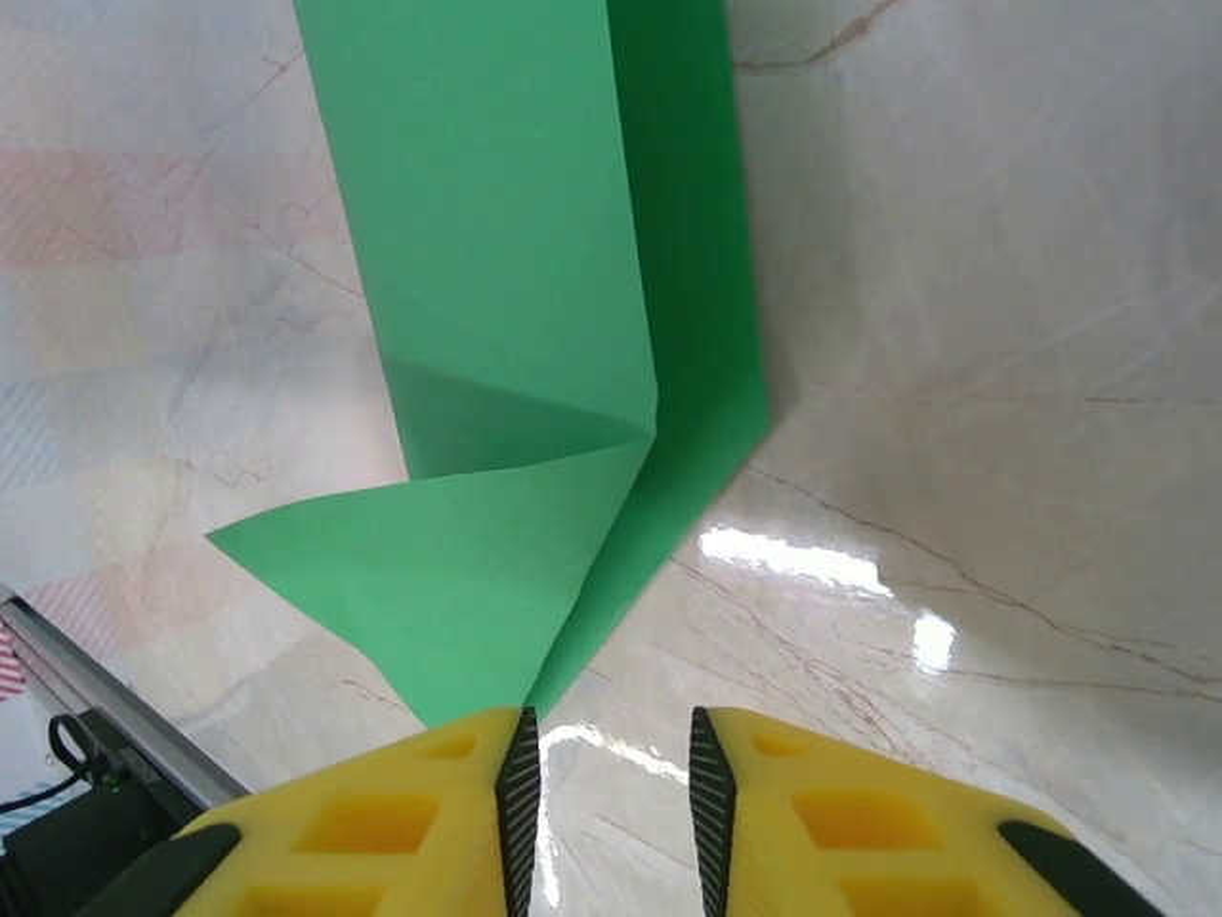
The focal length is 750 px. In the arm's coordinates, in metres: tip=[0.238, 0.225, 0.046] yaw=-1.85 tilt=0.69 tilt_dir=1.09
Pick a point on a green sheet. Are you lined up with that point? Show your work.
Green sheet: pixel (537, 151)
Where the gripper would land, going straight down: (761, 618)
Gap right in the image ≈ -0.039 m
Gap up in the image ≈ 0.071 m
Image right, in the arm's axes = (cos(yaw), sin(yaw)) = (cos(-1.85), sin(-1.85)) = (-0.276, -0.961)
Image up, in the arm's axes = (-sin(yaw), cos(yaw)) = (0.961, -0.276)
Move = gap right * image right + gap up * image up = -0.039 * (-0.276, -0.961) + 0.071 * (0.961, -0.276) = (0.079, 0.018) m
New position = tip + move = (0.238, 0.225) + (0.079, 0.018) = (0.317, 0.243) m
Length of the move = sqrt(0.079^2 + 0.018^2) = 0.081 m
Lined up (within 0.02 m)? 0.081 >= 0.02, so no
